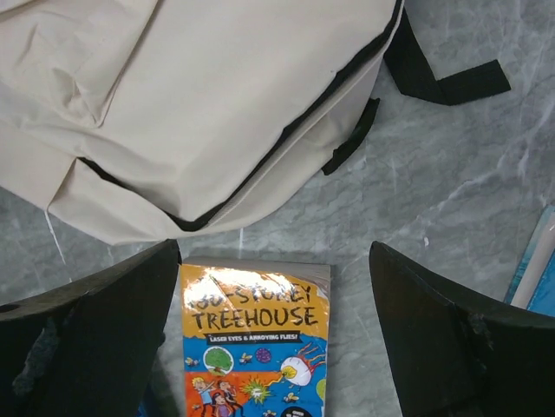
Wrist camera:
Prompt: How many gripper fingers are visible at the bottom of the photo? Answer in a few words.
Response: Two gripper fingers

Prompt: Am I right that the surface at x=445, y=335 is closer to the camera than the surface at x=464, y=170, or not? Yes or no?
Response: yes

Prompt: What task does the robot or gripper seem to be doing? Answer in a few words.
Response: Perhaps packing items into a bag

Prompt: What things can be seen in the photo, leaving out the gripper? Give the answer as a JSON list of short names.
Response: ["cream cloth bag with black trim", "black straps", "children's book", "blue and white object at the right edge", "grey marbled surface"]

